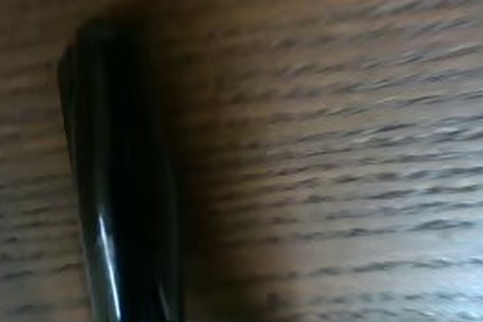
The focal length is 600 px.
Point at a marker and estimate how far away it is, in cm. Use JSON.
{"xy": [121, 165], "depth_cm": 7.5}
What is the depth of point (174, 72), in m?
0.076
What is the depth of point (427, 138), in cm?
7.9
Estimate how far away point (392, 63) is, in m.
0.074
